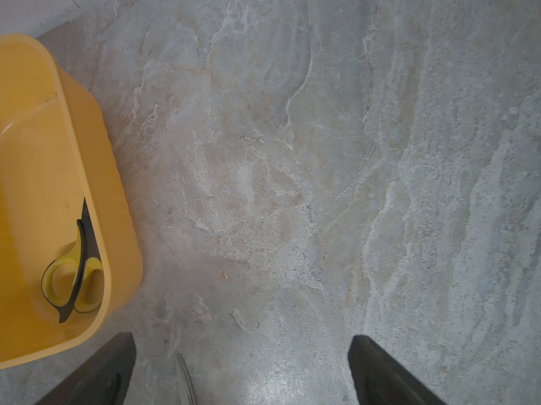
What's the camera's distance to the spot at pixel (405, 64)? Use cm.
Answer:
22.0 centimetres.
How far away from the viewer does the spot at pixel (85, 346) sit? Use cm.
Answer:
22.2 centimetres.
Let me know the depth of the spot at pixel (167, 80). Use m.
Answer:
0.231 metres.
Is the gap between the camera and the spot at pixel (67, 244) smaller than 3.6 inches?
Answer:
No.
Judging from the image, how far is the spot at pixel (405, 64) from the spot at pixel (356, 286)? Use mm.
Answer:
186 millimetres.
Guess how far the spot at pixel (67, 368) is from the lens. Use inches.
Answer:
8.7 inches.
